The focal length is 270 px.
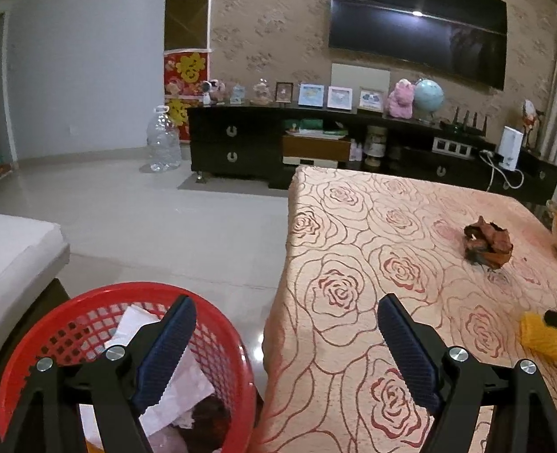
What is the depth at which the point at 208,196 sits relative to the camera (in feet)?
4.568

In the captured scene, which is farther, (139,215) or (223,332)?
(139,215)

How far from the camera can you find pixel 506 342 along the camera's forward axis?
0.218 metres

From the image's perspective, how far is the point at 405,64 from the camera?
1378 millimetres

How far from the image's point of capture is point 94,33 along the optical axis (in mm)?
1408

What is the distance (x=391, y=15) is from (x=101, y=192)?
2.040 m

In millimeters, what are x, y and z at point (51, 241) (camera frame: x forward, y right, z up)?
(355, -395, -26)

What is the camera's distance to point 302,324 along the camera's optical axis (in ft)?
0.859

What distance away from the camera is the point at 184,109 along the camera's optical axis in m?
1.700

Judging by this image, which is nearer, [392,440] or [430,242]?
[392,440]

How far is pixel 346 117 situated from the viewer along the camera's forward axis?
124.4cm

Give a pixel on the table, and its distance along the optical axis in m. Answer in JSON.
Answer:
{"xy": [374, 288], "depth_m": 0.309}

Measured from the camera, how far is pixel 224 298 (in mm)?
823

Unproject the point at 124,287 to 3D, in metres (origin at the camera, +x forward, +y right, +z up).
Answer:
(0.216, -0.139, -0.054)

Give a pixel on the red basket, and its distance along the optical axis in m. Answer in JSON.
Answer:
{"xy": [232, 354], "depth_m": 0.158}

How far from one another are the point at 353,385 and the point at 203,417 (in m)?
0.135

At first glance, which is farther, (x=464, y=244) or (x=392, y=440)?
(x=464, y=244)

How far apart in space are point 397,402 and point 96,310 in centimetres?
28.2

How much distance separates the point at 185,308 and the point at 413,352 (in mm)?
87
